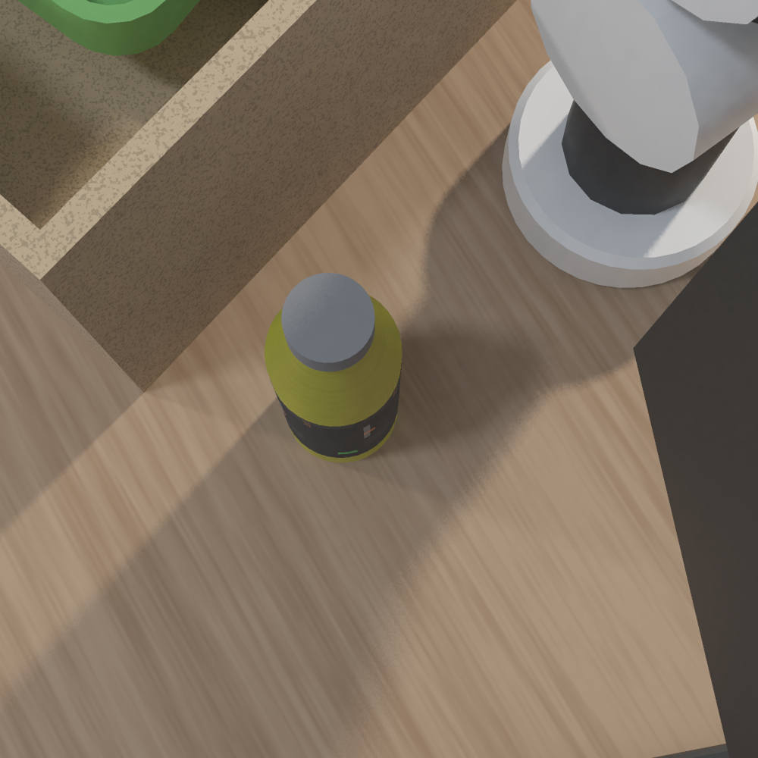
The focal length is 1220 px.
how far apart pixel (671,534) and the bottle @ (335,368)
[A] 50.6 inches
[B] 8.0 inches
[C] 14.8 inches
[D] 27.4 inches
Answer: [B] 8.0 inches
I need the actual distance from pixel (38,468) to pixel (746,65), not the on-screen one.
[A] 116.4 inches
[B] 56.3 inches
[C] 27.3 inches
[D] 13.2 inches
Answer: [D] 13.2 inches
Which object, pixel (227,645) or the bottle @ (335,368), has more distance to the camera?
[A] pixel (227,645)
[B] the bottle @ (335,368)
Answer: [A] pixel (227,645)
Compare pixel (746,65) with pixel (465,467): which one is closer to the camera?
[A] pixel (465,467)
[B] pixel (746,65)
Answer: [B] pixel (746,65)
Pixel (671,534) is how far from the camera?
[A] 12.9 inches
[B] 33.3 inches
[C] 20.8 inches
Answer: [C] 20.8 inches
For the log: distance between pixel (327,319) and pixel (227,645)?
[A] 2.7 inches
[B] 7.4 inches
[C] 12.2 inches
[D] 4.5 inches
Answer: [B] 7.4 inches
